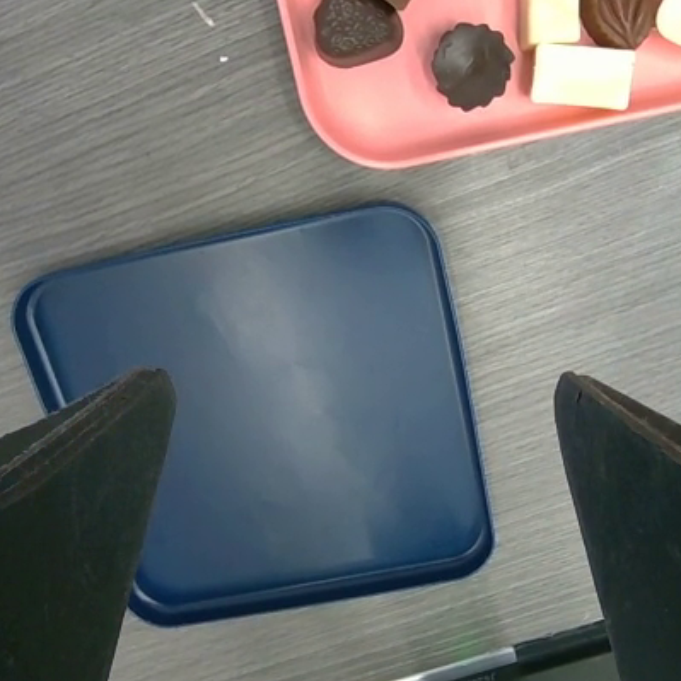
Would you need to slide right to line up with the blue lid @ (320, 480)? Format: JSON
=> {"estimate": false}
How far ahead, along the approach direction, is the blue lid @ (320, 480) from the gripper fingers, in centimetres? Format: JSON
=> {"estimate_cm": 5.6}
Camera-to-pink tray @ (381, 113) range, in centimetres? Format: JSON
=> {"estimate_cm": 26.4}
